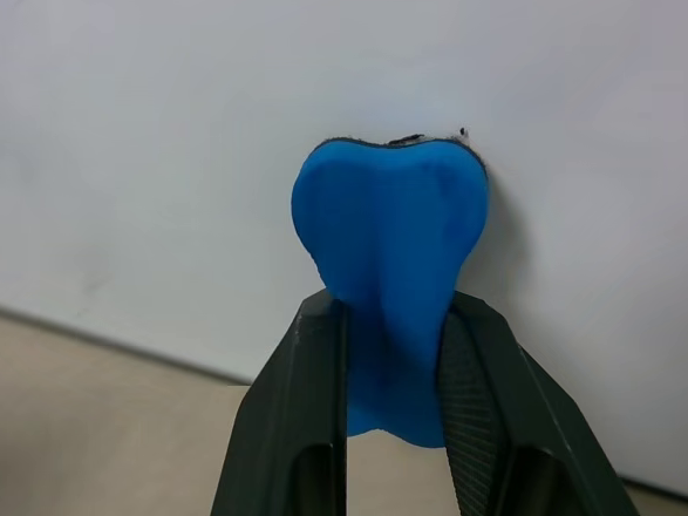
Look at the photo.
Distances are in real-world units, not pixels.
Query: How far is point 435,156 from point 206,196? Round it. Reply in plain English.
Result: I'd say 0.06 metres.
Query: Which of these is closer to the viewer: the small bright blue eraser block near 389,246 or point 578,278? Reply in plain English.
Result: The small bright blue eraser block near 389,246 is closer.
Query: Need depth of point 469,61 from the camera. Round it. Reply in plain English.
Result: Around 0.08 metres.
